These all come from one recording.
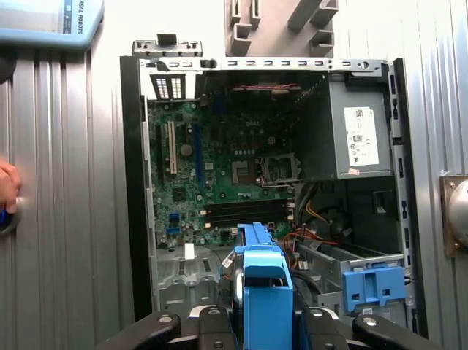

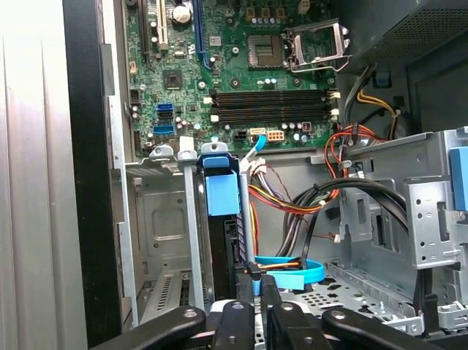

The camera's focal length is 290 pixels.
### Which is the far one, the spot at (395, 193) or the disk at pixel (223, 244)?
the spot at (395, 193)

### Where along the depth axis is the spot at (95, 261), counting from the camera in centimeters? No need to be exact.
about 16 cm

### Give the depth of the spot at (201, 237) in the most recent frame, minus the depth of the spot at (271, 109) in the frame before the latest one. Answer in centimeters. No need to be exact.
-31 cm

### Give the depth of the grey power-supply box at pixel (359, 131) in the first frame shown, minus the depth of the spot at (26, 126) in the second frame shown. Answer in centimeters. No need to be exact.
6 cm

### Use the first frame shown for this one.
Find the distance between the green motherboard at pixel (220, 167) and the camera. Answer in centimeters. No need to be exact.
about 49 cm

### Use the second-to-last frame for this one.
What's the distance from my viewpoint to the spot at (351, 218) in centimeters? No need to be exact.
about 52 cm

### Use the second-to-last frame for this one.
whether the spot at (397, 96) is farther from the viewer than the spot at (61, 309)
nope

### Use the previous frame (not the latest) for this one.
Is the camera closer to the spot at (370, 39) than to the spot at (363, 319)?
nope

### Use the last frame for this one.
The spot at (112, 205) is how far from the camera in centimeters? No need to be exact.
about 17 cm

